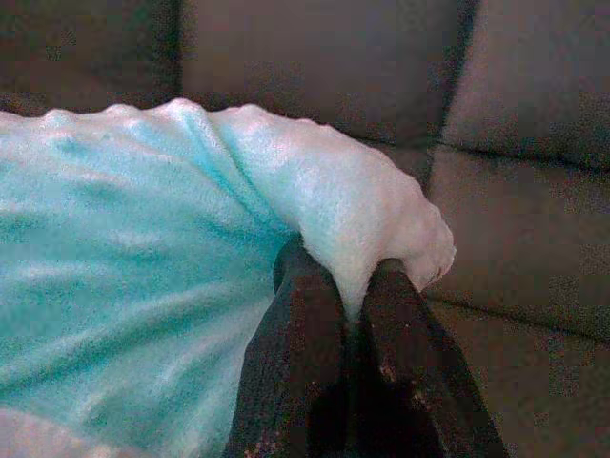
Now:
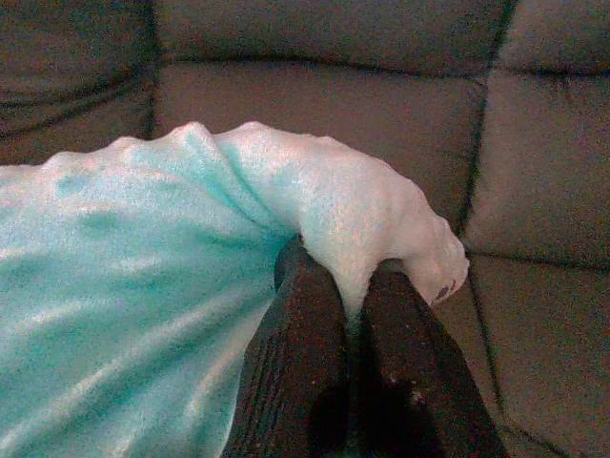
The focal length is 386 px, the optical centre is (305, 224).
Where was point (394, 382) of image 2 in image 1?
on the gripper
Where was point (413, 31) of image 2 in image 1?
[377, 110]
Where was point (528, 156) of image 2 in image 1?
[460, 215]
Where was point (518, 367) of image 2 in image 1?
hidden
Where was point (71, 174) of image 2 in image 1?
moved
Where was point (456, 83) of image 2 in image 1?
[409, 152]
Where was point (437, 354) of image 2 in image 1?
on the gripper
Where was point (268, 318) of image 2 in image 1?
on the gripper
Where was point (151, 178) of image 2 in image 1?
moved
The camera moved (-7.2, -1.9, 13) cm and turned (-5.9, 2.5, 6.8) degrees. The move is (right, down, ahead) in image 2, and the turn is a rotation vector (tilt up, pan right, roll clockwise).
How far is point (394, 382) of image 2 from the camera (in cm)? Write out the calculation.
Match in image 1: it moves with the camera, so can't triangulate
Estimated depth: about 5.9 cm
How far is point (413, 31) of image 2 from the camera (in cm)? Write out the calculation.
Match in image 1: (377, 110)
Lens distortion: small
Without the rotation = (377, 110) rotated by (5.9, -2.5, -6.8) degrees = (345, 59)
Disparity in x = 345 - 413 = -68 px
Pixels from centre = 345 - 305 = 40 px
Depth = (focal length * move right - pixels from centre * move ahead) / disparity = (386 * (-7.2) - 40 * 13) / (-68) = (-2779.2 - 520) / (-68) = -3299.2 / (-68) = 48.5 cm
